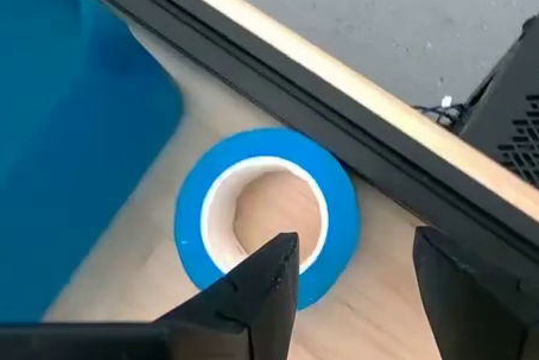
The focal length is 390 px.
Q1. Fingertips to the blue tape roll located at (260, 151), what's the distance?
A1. Estimated at 42 mm.

